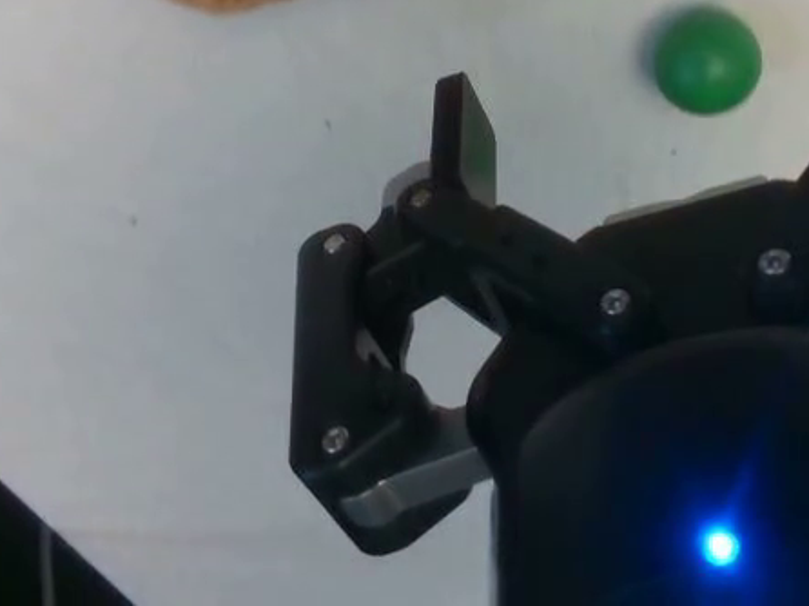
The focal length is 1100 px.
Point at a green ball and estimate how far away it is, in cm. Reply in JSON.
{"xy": [708, 62], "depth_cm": 42.5}
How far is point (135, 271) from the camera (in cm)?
54.3
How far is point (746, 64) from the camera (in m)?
0.429
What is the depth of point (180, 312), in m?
0.561
